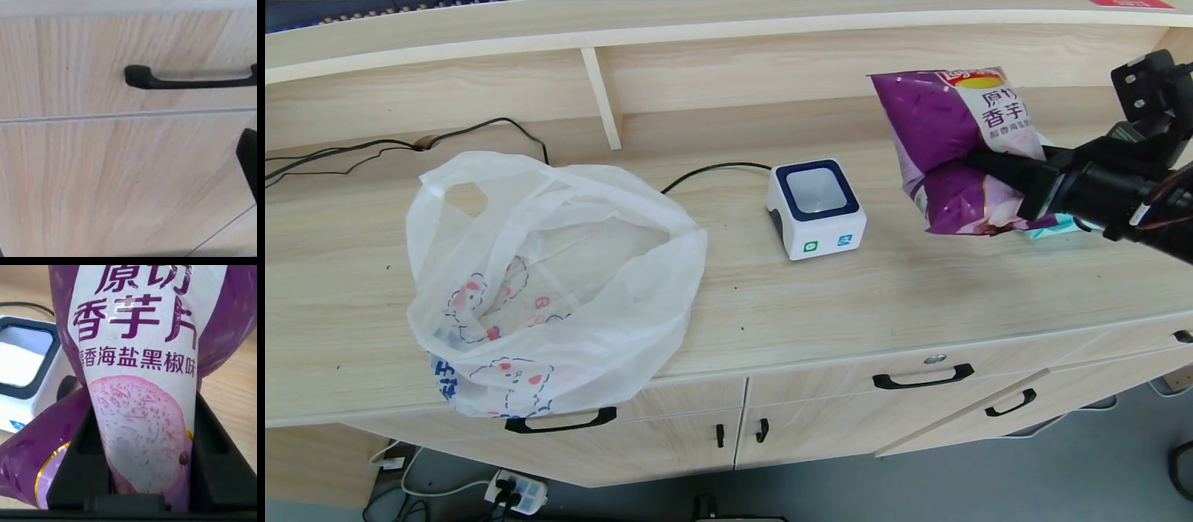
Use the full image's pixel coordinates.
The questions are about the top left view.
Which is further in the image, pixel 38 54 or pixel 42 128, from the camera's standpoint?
pixel 42 128

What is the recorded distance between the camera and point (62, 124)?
36.6 cm

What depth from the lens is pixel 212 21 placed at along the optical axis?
292 millimetres

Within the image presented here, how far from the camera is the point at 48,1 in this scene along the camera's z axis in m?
0.239

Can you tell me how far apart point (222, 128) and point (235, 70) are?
0.328ft

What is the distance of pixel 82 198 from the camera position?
21.39 inches

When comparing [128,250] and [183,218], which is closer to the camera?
[183,218]

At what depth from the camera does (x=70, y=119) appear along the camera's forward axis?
0.361m

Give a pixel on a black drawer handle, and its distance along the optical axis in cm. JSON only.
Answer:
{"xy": [202, 83], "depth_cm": 32.7}

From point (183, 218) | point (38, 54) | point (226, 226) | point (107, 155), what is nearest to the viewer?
point (38, 54)

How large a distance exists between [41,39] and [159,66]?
0.102 metres

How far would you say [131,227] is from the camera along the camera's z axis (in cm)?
71.3

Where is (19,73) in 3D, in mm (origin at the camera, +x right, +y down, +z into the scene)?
(-82, -42, 289)

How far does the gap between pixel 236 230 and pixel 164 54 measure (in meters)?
0.614

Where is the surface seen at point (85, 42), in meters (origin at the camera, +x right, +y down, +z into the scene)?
(-0.031, -0.060, 0.278)

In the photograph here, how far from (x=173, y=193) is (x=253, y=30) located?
0.327 meters

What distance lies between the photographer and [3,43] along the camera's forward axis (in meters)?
0.259

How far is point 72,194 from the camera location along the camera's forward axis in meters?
0.522
